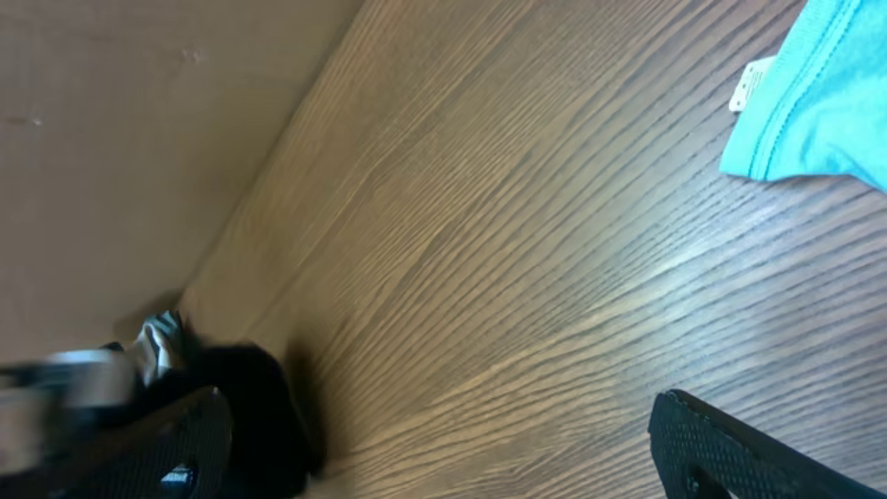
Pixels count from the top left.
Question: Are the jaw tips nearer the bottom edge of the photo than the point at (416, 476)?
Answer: no

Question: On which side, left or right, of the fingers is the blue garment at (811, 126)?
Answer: right

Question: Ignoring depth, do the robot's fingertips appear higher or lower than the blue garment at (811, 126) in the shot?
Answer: lower

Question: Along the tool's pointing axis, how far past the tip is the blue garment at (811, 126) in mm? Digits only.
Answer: 134

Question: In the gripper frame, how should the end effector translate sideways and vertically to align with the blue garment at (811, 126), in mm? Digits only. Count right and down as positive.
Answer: [166, -37]

